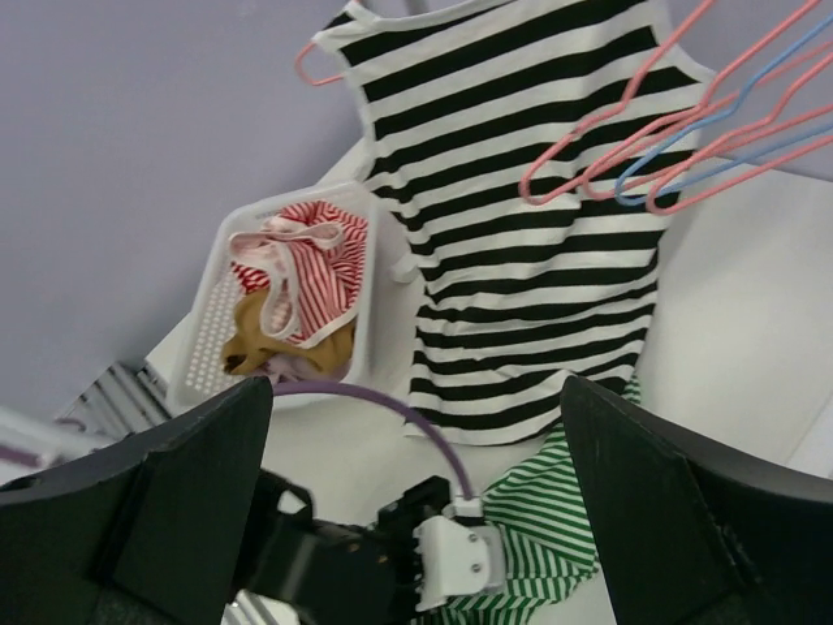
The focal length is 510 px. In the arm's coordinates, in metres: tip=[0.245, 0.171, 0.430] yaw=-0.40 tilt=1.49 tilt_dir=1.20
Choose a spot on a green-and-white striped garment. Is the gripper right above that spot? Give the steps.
Green-and-white striped garment: at (547, 522)
Spot straight below the gripper: (559, 577)
Gap right in the image ≈ -0.004 m
Gap up in the image ≈ 0.045 m
Image right, in the arm's axes = (cos(yaw), sin(yaw)) = (cos(-0.40), sin(-0.40)) = (0.921, -0.389)
Image up, in the arm's axes = (-sin(yaw), cos(yaw)) = (0.389, 0.921)
Move = gap right × image right + gap up × image up = -0.004 × (0.921, -0.389) + 0.045 × (0.389, 0.921) = (0.014, 0.043) m
Target = tip + move = (0.245, 0.171) + (0.014, 0.043) = (0.259, 0.214) m
Distance to move = √(0.014² + 0.043²) = 0.045 m
Lined up (within 0.02 m)? 0.045 ≥ 0.02, so no
